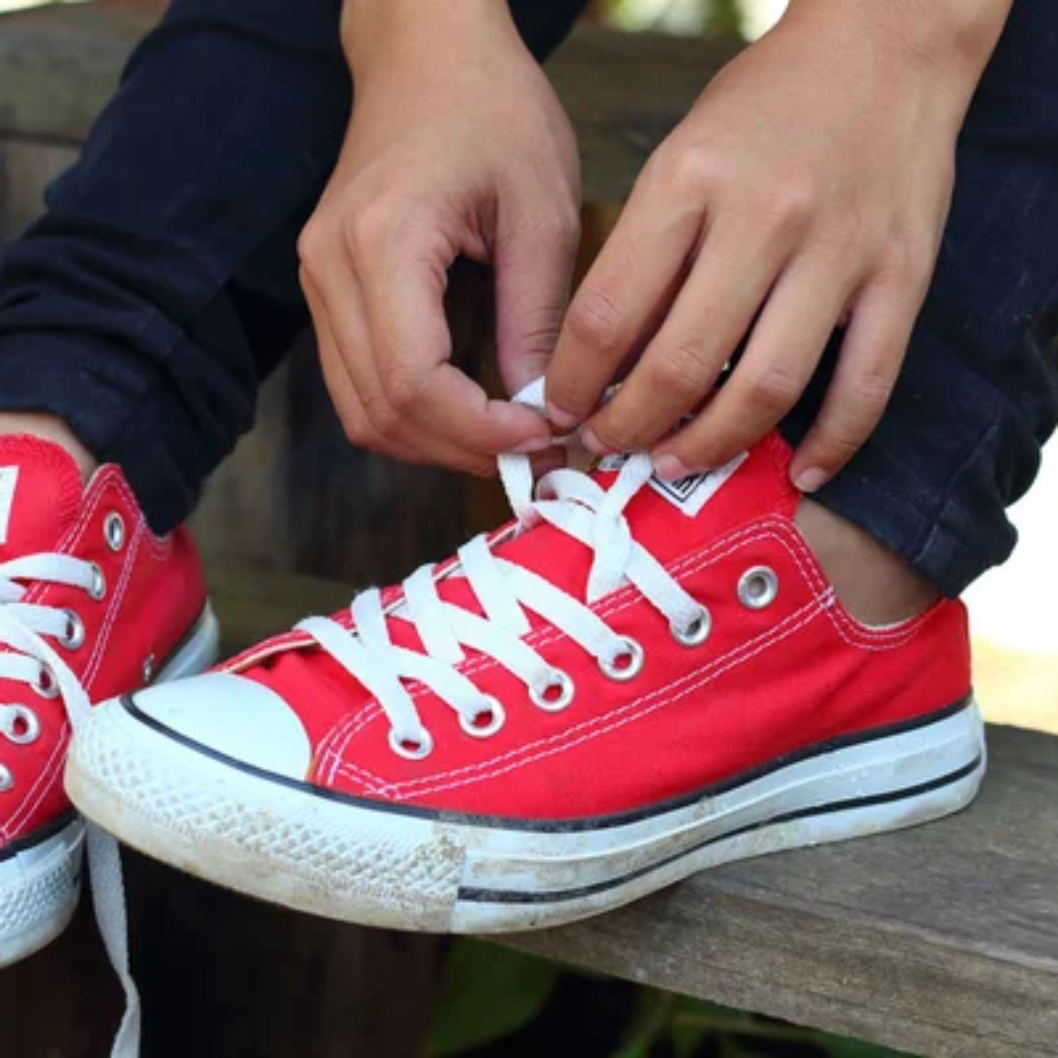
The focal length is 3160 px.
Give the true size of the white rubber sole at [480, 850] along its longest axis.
Around 247 millimetres long.
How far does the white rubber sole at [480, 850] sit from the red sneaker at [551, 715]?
Best guess: 46 millimetres.
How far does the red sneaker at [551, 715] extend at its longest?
Roughly 260 millimetres at its longest.
